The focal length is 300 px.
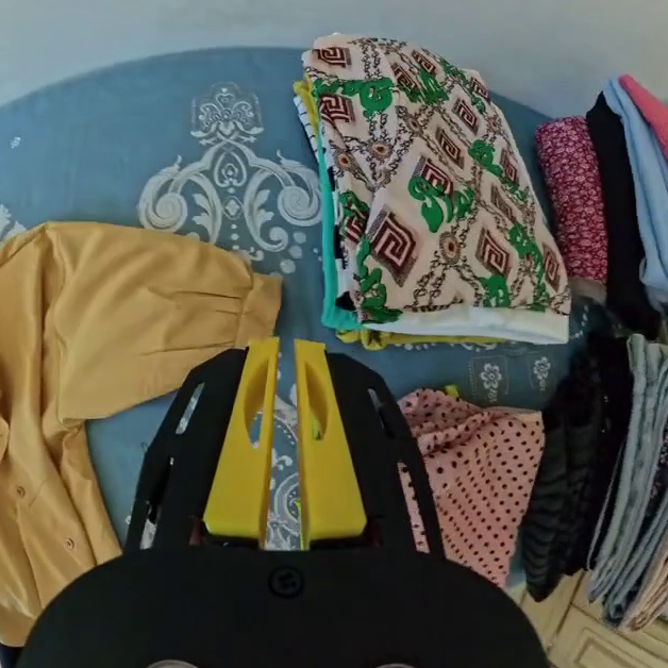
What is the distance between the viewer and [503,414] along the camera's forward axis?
0.386m

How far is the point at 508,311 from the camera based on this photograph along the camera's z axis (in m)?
0.316

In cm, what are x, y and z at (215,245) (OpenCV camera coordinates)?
(-15.7, -12.3, 37.3)

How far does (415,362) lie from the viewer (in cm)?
42.0

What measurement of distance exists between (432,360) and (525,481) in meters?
0.246

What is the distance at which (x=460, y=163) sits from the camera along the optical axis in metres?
0.300

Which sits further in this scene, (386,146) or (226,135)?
(226,135)

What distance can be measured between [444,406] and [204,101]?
60.7cm

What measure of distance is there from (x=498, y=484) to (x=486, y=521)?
6.0 centimetres

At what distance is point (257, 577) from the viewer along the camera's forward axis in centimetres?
4.1

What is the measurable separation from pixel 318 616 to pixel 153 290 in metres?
0.386

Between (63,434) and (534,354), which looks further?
(534,354)

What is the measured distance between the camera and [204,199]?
375 millimetres

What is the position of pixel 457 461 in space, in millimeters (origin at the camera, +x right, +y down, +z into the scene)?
(156, 151, 332)

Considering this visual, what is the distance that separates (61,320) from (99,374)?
0.344 ft

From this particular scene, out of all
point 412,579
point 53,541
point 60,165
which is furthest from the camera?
point 60,165

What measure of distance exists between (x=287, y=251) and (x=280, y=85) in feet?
1.090

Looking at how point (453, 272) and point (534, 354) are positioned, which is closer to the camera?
point (453, 272)

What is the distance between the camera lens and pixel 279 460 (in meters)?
0.362

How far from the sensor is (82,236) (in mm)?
312

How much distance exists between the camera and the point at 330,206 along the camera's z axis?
0.328 metres

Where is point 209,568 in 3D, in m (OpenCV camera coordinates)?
(-0.021, 0.043, 0.041)

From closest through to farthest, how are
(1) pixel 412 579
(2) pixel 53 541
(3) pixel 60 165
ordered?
1. (1) pixel 412 579
2. (2) pixel 53 541
3. (3) pixel 60 165
